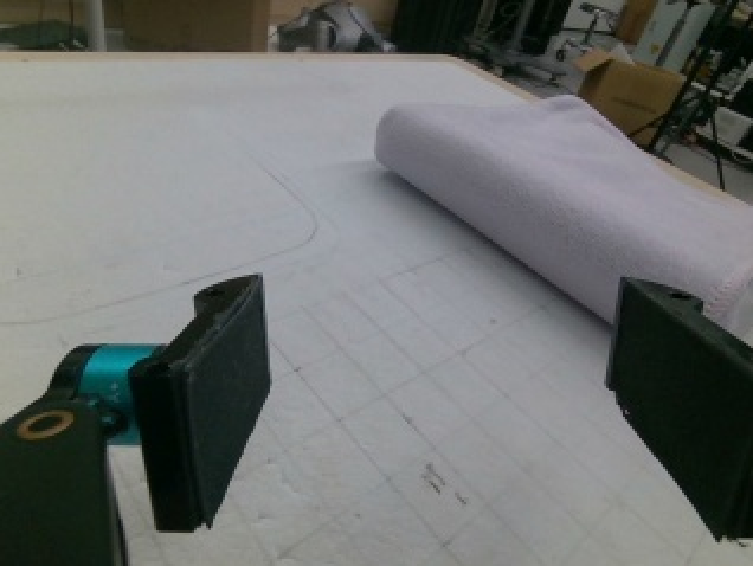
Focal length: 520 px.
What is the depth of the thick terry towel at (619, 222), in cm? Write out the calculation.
Actual size ≈ 18.3 cm
Edge pixels: (390, 113), (747, 283)
Size in the image = √((747 - 390)² + (283 - 113)²) = 395 px
Distance = focal length × actual size / size in the image = 520 × 18.3 / 395 = 24.1 cm
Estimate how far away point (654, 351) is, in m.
0.085
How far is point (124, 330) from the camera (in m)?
0.168
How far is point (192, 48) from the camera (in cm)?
209.4
